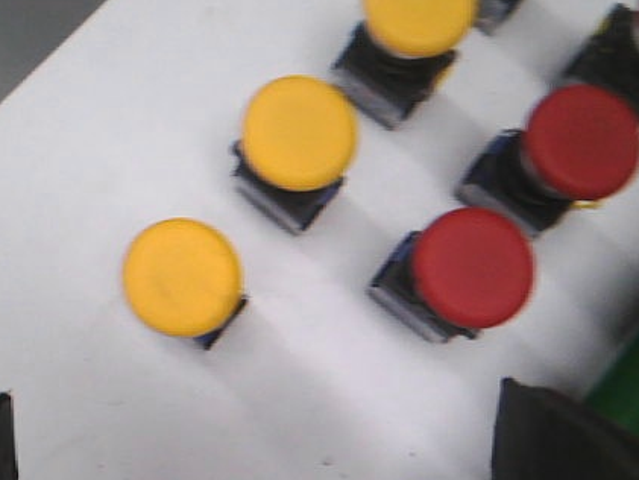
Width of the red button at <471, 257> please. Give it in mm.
37

